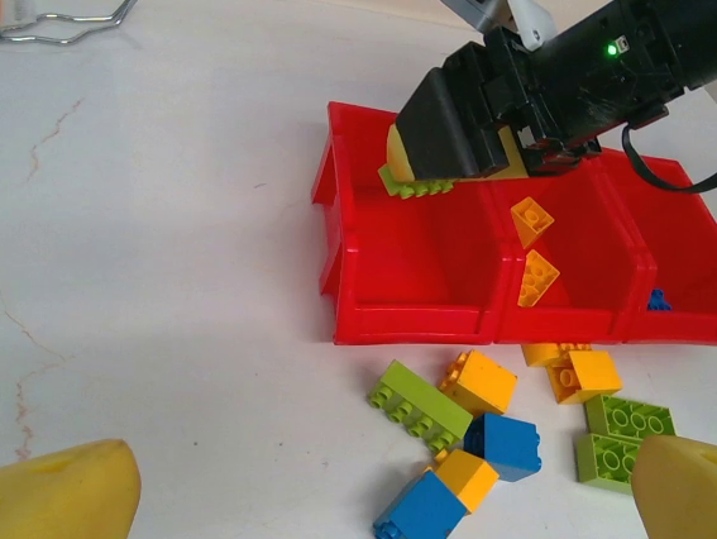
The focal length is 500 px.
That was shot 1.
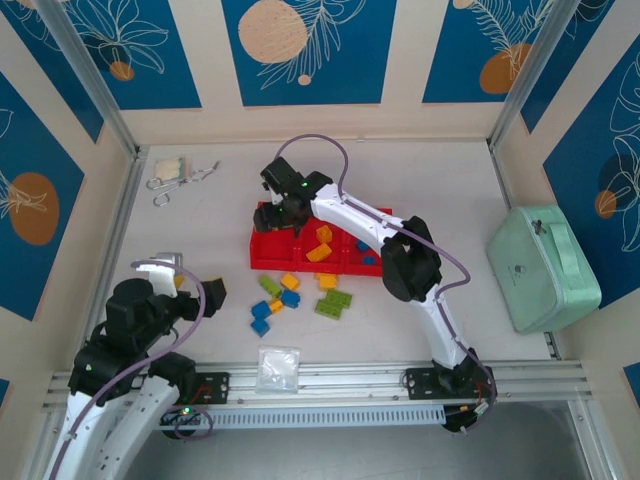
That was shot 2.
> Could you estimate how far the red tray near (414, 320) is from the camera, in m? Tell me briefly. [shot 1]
Maybe 0.334 m.
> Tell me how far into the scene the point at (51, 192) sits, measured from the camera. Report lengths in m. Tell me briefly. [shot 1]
It's roughly 0.361 m from the lens.
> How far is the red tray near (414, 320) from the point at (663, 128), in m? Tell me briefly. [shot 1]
About 0.577 m, straight-line.
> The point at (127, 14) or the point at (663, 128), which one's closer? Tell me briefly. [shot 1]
I'd say the point at (127, 14).
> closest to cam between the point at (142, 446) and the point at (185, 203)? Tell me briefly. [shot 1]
The point at (142, 446) is closest.
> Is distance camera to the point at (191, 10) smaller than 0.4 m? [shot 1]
nope
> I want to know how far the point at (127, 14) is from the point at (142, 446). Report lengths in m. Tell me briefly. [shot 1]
0.421 m
